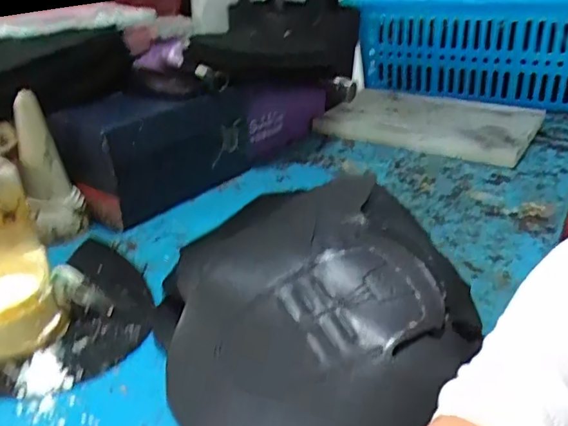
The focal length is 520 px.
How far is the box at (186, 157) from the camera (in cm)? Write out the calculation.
Edges: (77, 186), (319, 87)
True size across the view: about 32.8 cm
Size in the image = sqrt((319 - 77)^2 + (186 - 87)^2) = 261 px
Depth = focal length * true size / size in the image = 520 * 32.8 / 261 = 65.3 cm
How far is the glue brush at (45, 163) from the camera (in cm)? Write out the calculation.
Edges: (23, 88), (68, 240)
True size across the view: about 15.5 cm
Size in the image = sqrt((68 - 23)^2 + (240 - 88)^2) = 159 px
Depth = focal length * true size / size in the image = 520 * 15.5 / 159 = 50.7 cm
